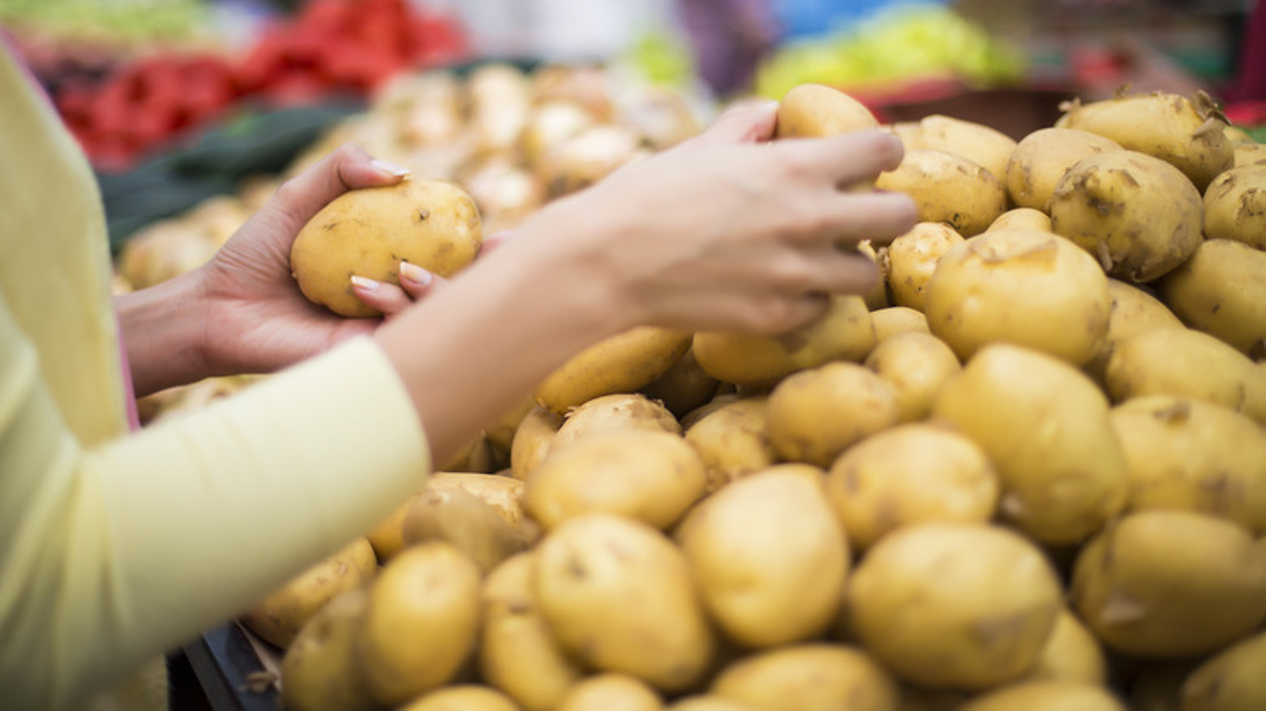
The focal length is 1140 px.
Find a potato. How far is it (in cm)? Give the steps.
Pixel: (955, 604)
Opposite edges: (849, 598), (1059, 611)
Size in the image = sqrt((1059 - 849)^2 + (611 - 598)^2) = 210 px
Real size ≈ 6.7 cm
Depth = focal length * real size / size in the image = 1140 * 6.7 / 210 = 36.4 cm
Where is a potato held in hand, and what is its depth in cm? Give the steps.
Pixel: (383, 239)
Opposite edges: (294, 270), (477, 208)
Size in the image = sqrt((477 - 294)^2 + (270 - 208)^2) = 193 px
Real size ≈ 9.8 cm
Depth = focal length * real size / size in the image = 1140 * 9.8 / 193 = 57.9 cm
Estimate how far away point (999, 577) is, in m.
0.36
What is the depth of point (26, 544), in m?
0.35
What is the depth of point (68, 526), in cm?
35.8
